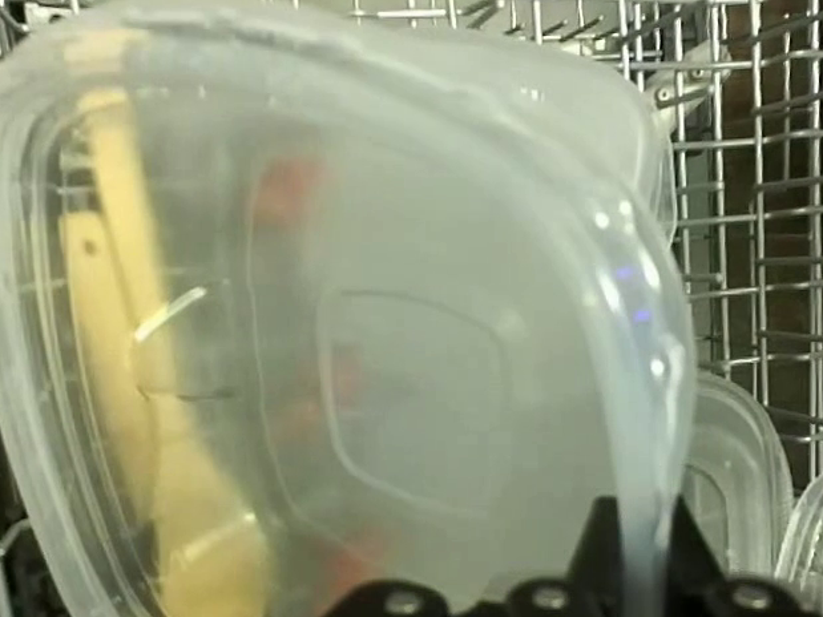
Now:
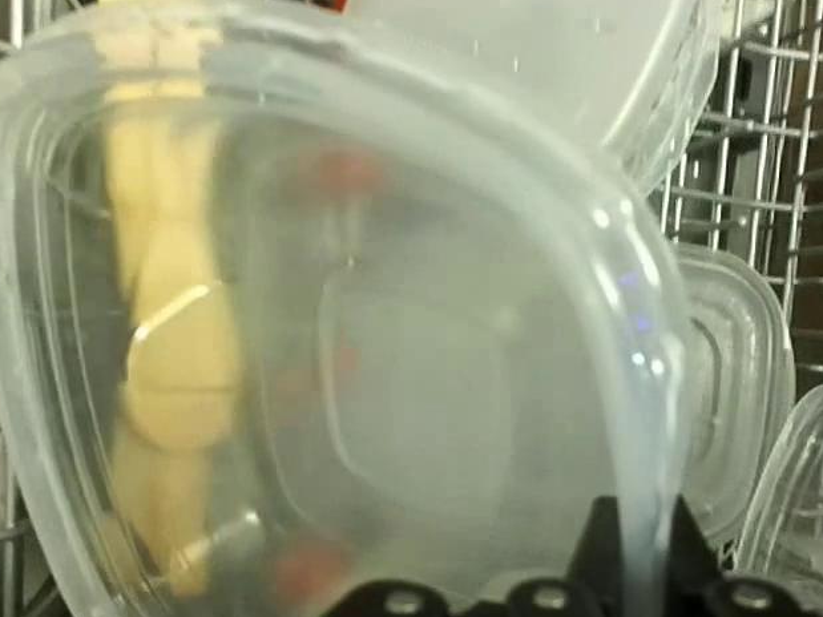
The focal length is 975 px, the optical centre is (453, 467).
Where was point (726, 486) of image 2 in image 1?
hidden
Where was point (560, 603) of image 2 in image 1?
on the gripper
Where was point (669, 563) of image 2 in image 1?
on the gripper
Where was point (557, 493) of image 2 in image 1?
moved
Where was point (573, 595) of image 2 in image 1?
on the gripper
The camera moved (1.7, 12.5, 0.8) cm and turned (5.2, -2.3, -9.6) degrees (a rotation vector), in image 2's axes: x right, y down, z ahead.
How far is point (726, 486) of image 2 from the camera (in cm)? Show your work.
In image 1: hidden, so can't triangulate
Estimated depth ≈ 45.4 cm
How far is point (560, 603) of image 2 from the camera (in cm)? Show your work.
In image 1: it moves with the camera, so can't triangulate
Estimated depth ≈ 12.7 cm
